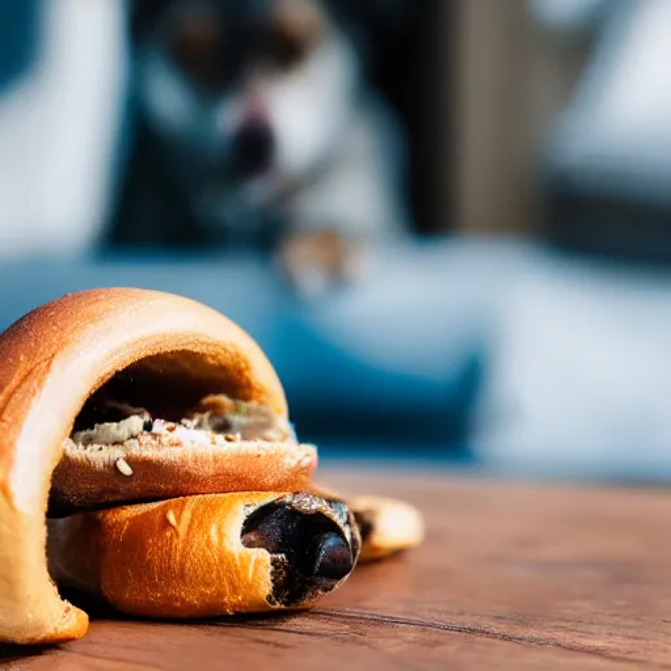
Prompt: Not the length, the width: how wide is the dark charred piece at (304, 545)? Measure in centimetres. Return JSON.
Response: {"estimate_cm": 3.6}

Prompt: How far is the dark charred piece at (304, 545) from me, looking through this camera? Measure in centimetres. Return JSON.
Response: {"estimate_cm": 47.5}

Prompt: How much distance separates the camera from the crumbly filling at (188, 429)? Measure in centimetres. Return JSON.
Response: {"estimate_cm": 48.5}

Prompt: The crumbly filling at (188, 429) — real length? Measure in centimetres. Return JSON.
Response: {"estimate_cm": 6.8}

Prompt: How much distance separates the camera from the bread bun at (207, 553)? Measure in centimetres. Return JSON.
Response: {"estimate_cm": 46.9}

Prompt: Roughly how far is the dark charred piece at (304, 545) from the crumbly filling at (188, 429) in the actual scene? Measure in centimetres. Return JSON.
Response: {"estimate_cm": 5.2}

